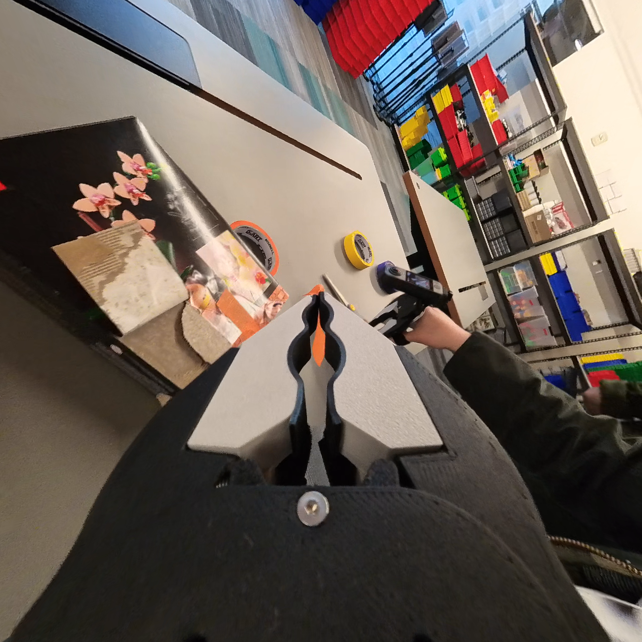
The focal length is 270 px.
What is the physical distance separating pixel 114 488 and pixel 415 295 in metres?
0.485

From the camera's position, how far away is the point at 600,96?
3288mm

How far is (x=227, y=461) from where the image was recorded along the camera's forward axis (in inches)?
2.44

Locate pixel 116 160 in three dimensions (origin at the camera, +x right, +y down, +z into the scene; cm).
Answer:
(-19.6, -15.4, 25.8)

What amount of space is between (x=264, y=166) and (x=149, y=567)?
60.1 cm

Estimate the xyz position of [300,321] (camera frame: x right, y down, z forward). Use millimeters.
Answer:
(-8, 0, 110)

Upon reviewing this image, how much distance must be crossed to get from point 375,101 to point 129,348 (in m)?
5.187

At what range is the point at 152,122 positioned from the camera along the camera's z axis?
37.6 cm

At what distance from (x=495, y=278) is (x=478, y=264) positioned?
2409 mm

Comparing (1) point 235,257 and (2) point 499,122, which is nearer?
(1) point 235,257

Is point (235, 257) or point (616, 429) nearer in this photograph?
point (235, 257)

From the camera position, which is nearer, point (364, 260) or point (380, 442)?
point (380, 442)

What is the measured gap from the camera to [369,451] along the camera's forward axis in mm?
67

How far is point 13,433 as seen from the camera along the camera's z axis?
0.212 meters

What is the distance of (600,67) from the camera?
128.15 inches

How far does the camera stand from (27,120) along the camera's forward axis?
0.272m

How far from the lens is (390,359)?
0.090m
